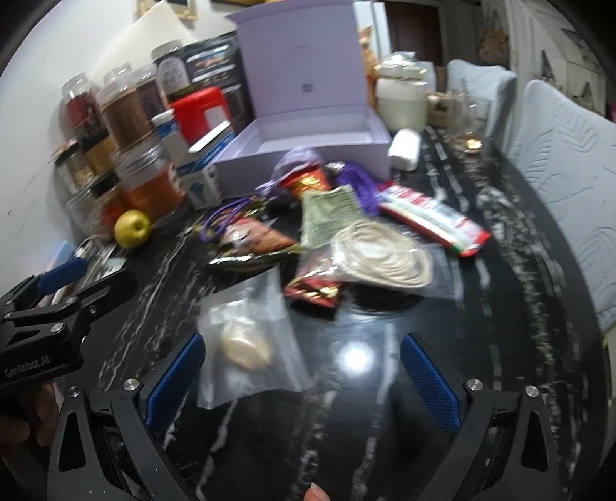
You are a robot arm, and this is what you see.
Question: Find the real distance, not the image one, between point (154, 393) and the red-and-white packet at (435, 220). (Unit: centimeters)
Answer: A straight line from point (154, 393) to the red-and-white packet at (435, 220) would be 24.9 cm long.

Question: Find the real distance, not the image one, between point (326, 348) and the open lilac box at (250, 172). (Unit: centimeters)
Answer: A straight line from point (326, 348) to the open lilac box at (250, 172) would be 22.6 cm long.

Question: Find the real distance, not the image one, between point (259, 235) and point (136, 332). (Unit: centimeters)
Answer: A straight line from point (259, 235) to point (136, 332) would be 16.0 cm long.

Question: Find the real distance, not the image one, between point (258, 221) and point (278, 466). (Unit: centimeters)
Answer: A straight line from point (258, 221) to point (278, 466) would be 23.5 cm long.

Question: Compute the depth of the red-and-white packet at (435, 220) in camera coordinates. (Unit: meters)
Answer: Looking through the camera, the red-and-white packet at (435, 220) is about 0.206 m away.

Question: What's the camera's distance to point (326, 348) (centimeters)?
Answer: Looking through the camera, point (326, 348) is about 15.6 cm away.

